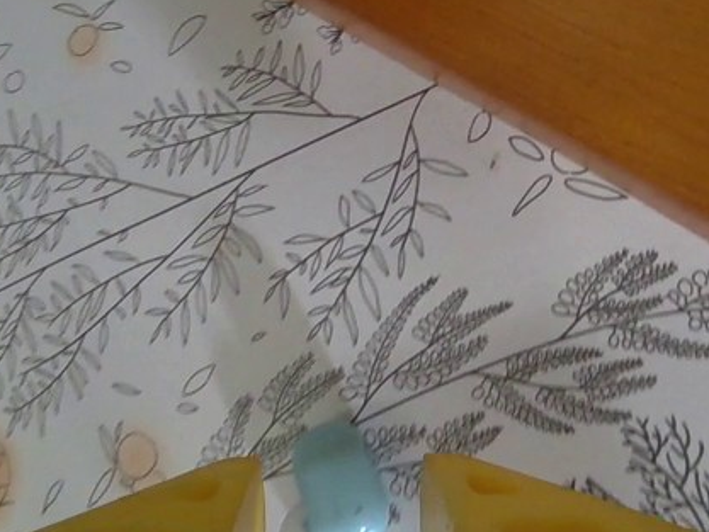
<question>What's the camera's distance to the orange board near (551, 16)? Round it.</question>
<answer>About 11 centimeters.</answer>
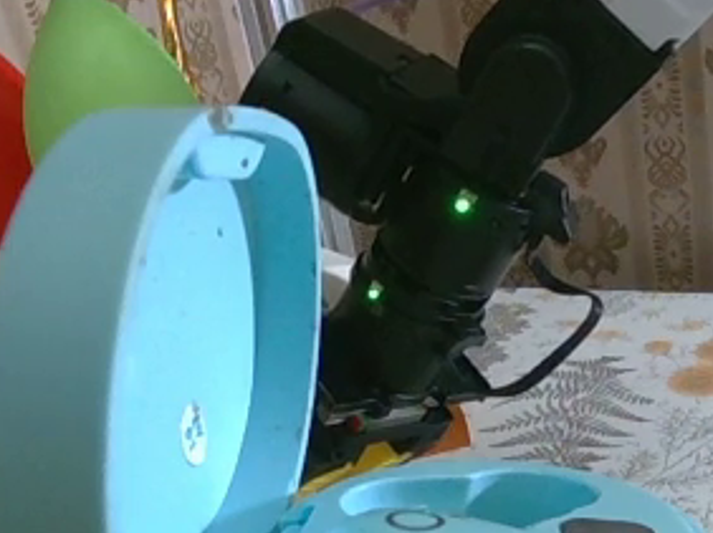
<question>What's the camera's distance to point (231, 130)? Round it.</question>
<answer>About 8 centimeters.</answer>
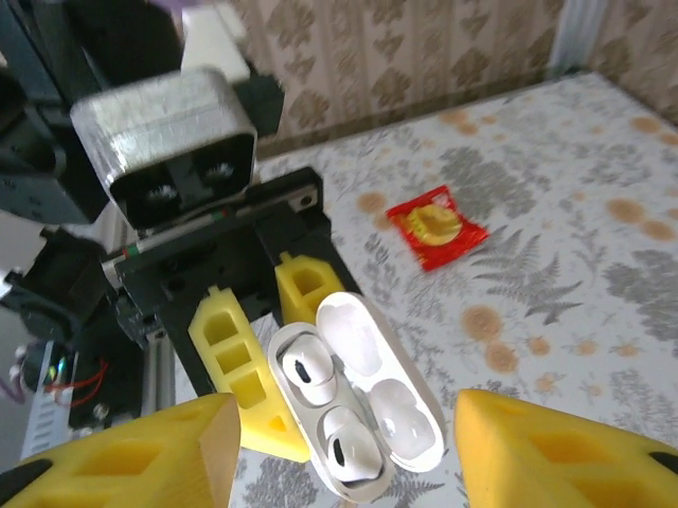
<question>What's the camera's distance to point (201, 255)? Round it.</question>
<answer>About 16 centimeters.</answer>
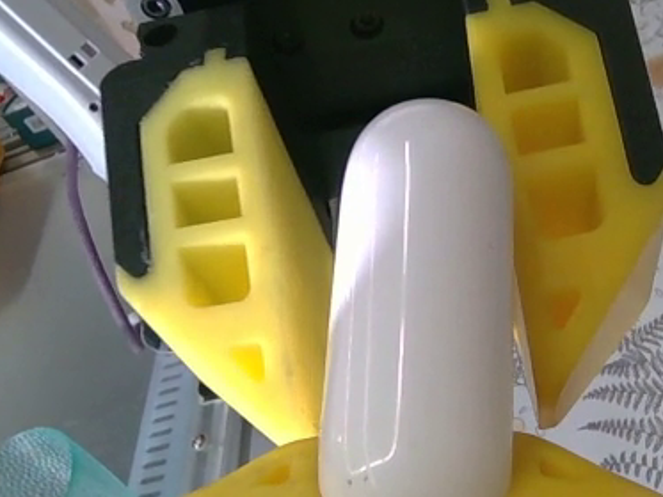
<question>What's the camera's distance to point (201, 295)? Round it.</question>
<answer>About 11 centimeters.</answer>
